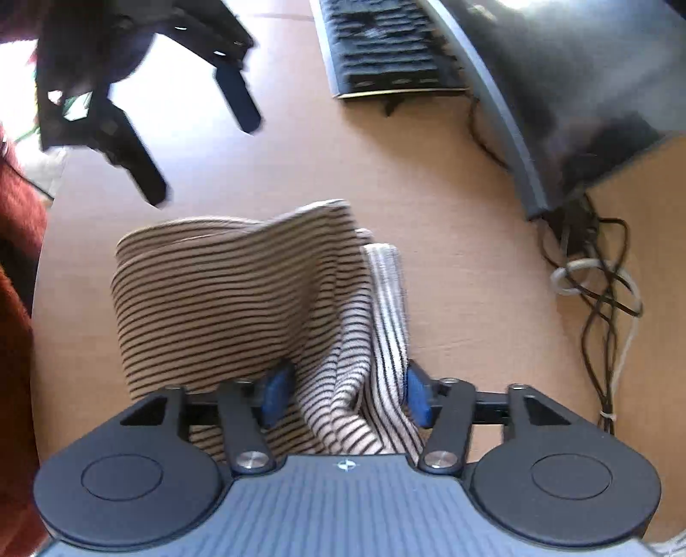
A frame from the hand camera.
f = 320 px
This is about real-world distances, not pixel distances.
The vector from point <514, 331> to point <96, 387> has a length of 0.323 m.
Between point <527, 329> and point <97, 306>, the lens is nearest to point <97, 306>.
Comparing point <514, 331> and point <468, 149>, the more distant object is point <468, 149>.
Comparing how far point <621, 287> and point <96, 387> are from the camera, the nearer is point <96, 387>.
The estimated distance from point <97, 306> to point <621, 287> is 0.449 m.
